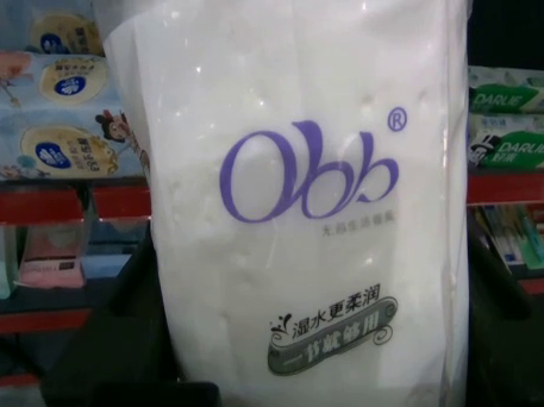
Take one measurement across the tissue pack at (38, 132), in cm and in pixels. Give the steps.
Physical span ~ 11.0 cm
Endpoints: (38, 55), (38, 177)
Span in the image = 177 - 55 = 122 px
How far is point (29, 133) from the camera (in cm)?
32.0
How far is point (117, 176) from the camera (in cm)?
37.1
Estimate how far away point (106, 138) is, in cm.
33.1
